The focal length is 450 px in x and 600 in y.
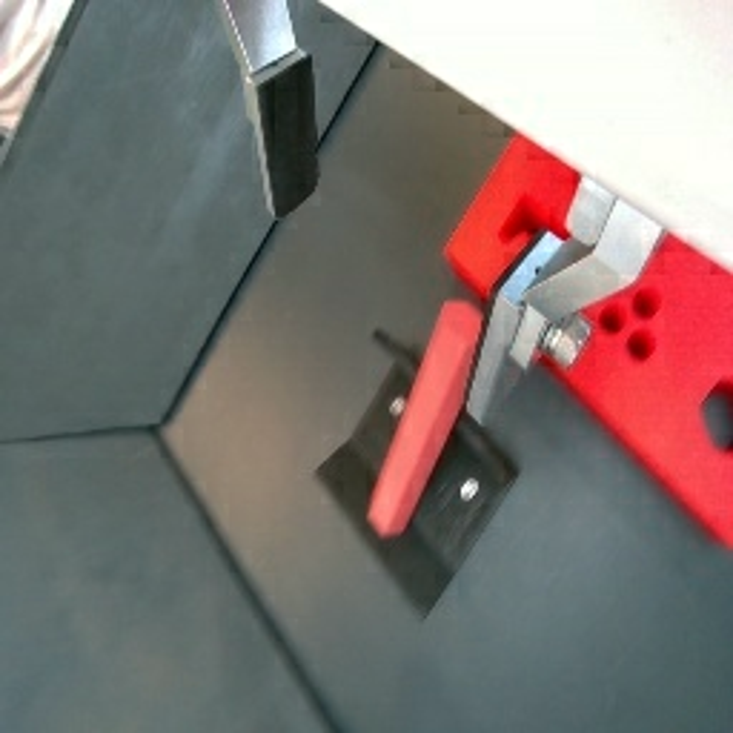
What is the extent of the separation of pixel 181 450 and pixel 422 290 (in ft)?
0.913

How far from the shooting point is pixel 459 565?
0.346 m

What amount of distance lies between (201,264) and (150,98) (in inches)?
4.61

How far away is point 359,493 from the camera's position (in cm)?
36.3

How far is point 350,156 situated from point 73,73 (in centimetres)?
24.4

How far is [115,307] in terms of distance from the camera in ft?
1.422

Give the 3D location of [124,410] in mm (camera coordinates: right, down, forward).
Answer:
(-243, 35, 462)

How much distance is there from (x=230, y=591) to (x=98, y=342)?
0.735 feet

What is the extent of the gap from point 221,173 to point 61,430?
0.259m

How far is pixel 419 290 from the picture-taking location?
386 millimetres

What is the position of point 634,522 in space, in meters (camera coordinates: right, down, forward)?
(0.194, 0.082, 0.311)

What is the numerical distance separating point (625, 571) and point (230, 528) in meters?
0.336

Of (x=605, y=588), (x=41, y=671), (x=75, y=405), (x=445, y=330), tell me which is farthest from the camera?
(x=75, y=405)

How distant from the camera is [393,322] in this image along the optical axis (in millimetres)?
392

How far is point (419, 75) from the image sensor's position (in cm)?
40.5

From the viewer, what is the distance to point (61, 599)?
1.259 ft

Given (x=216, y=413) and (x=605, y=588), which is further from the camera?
(x=216, y=413)

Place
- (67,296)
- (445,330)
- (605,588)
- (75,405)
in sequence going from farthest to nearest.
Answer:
(75,405) → (67,296) → (605,588) → (445,330)

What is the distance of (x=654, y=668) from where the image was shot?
29.8 centimetres

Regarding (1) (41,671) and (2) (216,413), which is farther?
(2) (216,413)

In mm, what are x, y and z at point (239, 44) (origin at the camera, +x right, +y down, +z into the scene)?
(-36, -73, 133)

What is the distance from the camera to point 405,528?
1.167 feet

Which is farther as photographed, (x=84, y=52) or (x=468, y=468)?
(x=84, y=52)
